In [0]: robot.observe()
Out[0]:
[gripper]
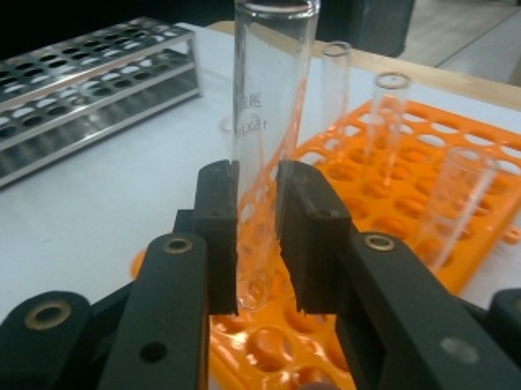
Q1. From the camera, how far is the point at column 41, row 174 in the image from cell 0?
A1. Maybe 30.9 centimeters.

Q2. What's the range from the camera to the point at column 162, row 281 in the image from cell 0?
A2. Maybe 6.1 centimeters.

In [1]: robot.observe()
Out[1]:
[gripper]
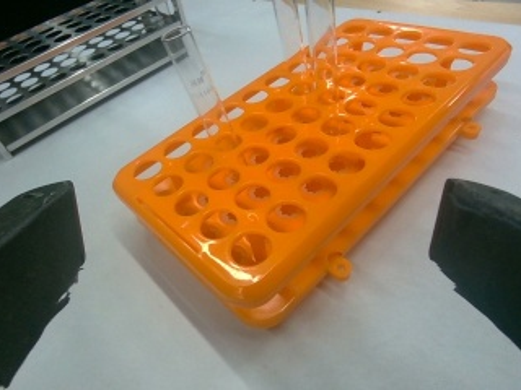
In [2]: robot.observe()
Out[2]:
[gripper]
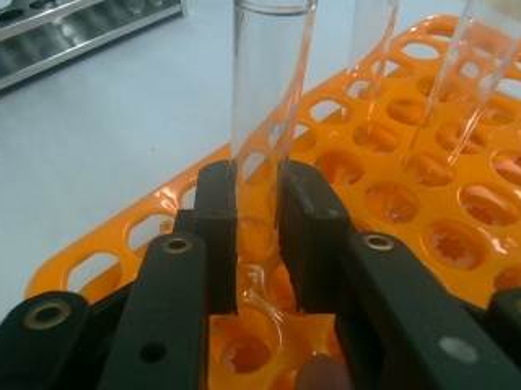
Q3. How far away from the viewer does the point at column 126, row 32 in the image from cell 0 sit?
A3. That's 37.4 centimeters.

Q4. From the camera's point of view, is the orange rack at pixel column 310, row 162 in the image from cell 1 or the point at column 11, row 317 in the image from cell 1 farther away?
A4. The orange rack at pixel column 310, row 162 in the image from cell 1, I'd say.

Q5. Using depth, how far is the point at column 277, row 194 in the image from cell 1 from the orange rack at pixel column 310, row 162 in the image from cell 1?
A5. I'd say 2.6 centimeters.

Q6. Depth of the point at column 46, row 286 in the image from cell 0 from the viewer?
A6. The depth is 22.2 centimeters.

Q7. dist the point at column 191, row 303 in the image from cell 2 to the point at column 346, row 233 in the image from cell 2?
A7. Close to 3.6 centimeters.

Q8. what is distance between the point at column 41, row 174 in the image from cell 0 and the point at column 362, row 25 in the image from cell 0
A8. 158.5 centimeters or so.

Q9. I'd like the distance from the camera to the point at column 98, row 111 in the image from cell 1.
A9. Depth: 36.5 centimeters.

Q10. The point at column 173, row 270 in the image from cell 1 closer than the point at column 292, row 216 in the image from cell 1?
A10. No

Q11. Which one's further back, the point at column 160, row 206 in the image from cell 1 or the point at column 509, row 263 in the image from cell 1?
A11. The point at column 160, row 206 in the image from cell 1 is further away.

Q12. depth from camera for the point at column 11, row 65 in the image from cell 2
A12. About 23.6 centimeters.

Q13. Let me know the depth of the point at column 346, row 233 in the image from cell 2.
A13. 7.6 centimeters or so.

